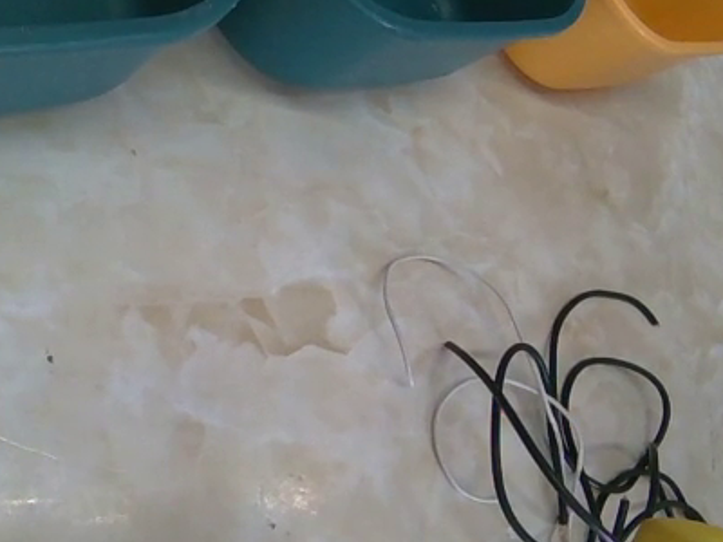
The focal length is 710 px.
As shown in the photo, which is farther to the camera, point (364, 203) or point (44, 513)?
point (364, 203)

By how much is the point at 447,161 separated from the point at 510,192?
0.04 m

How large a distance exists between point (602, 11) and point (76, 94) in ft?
0.75

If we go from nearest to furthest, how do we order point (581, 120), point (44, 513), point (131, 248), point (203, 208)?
point (44, 513) < point (131, 248) < point (203, 208) < point (581, 120)

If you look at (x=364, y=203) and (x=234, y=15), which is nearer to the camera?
(x=234, y=15)

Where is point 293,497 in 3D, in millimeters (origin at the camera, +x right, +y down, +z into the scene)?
(-22, 75, 231)

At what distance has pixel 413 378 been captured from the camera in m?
0.28

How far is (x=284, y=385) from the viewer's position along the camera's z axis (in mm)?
240

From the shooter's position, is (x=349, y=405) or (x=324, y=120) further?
(x=324, y=120)

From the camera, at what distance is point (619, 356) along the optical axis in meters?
0.37

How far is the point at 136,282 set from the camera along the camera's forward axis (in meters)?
0.21

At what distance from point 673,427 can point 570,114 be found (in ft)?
0.56

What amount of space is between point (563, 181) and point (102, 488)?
0.906 feet

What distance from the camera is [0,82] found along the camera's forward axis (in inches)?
6.36

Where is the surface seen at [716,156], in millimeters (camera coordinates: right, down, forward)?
(231, -75, 499)

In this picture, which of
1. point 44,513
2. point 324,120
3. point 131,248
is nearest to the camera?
point 44,513

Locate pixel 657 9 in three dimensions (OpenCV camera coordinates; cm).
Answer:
(17.3, -15.4, 44.7)

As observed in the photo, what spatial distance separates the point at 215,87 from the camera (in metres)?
0.26

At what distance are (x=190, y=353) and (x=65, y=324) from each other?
0.133 ft

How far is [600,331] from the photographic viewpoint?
36.5 centimetres

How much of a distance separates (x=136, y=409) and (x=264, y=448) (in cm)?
4.6

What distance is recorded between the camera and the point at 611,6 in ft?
1.04

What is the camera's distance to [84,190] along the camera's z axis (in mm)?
212
